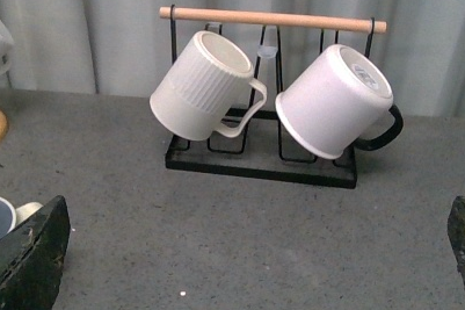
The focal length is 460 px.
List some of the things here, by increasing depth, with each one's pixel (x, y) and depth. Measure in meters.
- white mug: [341, 93], 0.445 m
- white mug: [191, 100], 0.486 m
- black dish rack: [264, 149], 0.588 m

